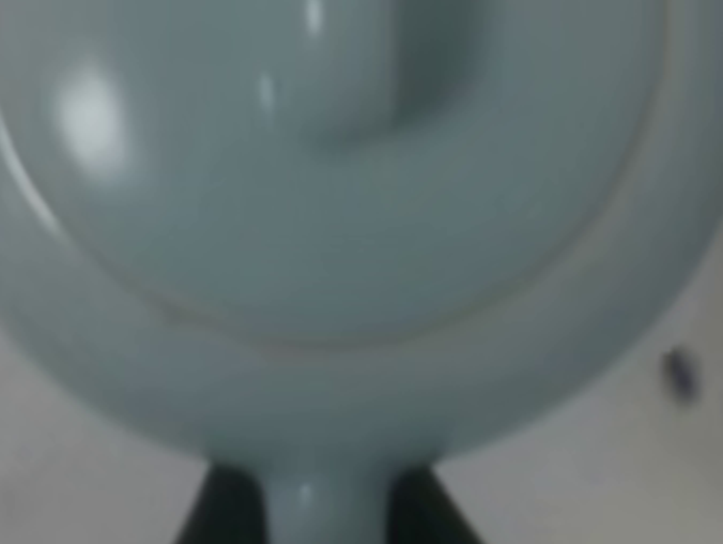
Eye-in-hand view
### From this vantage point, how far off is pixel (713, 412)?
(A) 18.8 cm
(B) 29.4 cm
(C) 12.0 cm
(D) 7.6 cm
B

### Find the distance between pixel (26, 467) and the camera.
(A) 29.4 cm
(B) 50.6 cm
A

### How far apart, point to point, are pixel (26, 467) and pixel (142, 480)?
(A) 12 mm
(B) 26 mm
B

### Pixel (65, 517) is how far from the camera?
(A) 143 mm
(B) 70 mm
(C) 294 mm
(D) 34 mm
C

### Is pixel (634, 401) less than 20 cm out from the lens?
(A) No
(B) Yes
A

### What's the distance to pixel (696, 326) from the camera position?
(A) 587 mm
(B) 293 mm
B

